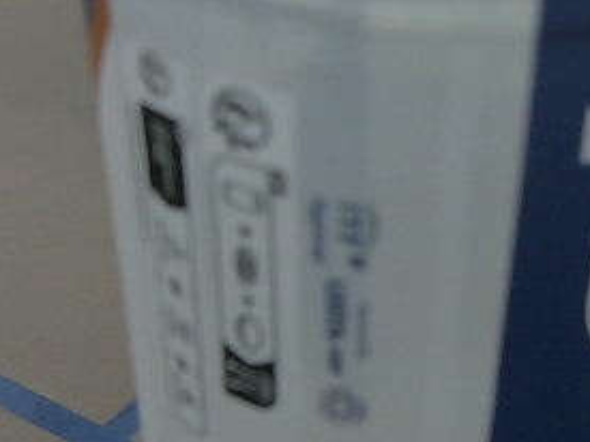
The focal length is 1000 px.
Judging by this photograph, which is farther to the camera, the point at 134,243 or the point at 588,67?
the point at 134,243

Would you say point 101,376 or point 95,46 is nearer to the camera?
point 95,46

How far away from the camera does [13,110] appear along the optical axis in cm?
48.4

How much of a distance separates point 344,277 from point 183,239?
18mm

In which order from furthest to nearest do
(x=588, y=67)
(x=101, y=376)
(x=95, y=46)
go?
1. (x=101, y=376)
2. (x=95, y=46)
3. (x=588, y=67)

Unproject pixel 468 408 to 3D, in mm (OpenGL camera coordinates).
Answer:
(17, -18, -97)

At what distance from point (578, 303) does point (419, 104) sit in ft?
0.087

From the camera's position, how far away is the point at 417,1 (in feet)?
0.247

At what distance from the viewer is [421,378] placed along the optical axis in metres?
0.096

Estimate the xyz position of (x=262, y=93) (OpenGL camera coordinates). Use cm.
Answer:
(-0.3, 1.1, -8.4)

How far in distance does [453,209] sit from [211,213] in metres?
0.023

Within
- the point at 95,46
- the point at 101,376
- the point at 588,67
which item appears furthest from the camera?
the point at 101,376

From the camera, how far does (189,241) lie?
0.323 feet

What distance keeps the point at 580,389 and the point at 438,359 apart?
0.052 ft

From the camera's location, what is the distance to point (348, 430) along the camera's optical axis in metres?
0.101

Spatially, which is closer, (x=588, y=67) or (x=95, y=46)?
(x=588, y=67)

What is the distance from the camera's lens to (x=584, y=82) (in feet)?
0.262

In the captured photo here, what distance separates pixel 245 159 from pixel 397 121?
1.5 cm

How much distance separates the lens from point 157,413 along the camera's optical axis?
12.1 centimetres

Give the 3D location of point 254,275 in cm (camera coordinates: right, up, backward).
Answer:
(-0.4, -0.5, -9.5)

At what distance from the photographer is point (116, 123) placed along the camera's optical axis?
0.330 ft

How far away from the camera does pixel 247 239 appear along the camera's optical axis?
3.67 inches
